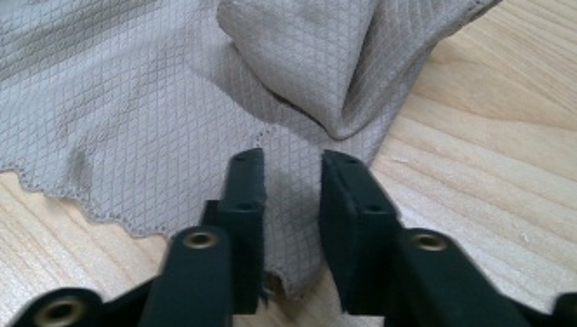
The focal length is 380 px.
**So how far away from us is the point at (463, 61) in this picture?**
about 5.7 inches

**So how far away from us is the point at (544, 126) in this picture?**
about 5.3 inches

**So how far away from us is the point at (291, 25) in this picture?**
about 4.1 inches

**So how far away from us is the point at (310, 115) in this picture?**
about 4.4 inches

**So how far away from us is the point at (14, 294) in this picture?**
about 3.8 inches

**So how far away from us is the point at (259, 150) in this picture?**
about 3.8 inches

